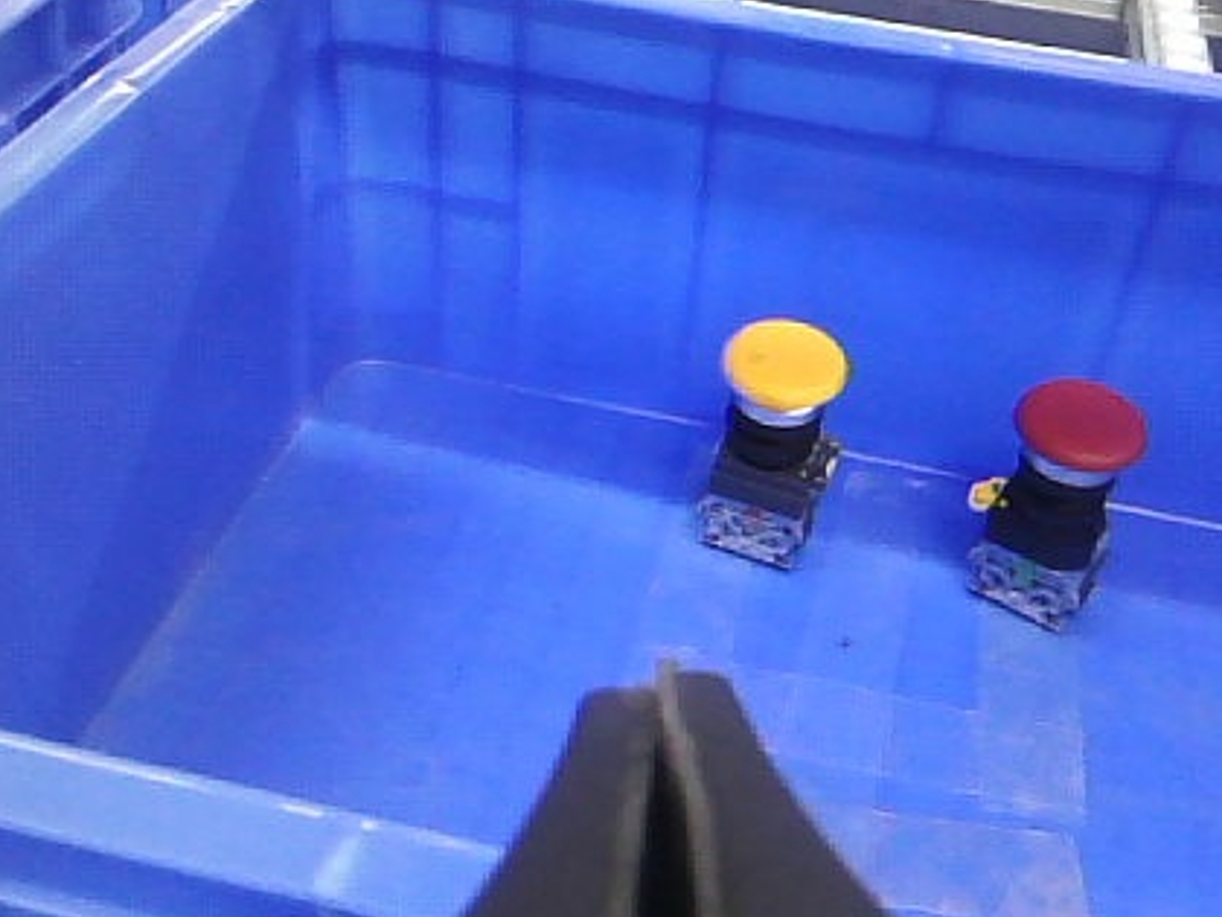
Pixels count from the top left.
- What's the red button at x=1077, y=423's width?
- Best guess: 3.7 centimetres.
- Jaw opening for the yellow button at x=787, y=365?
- About 3.6 centimetres across.
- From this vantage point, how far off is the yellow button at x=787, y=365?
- About 42.1 centimetres.
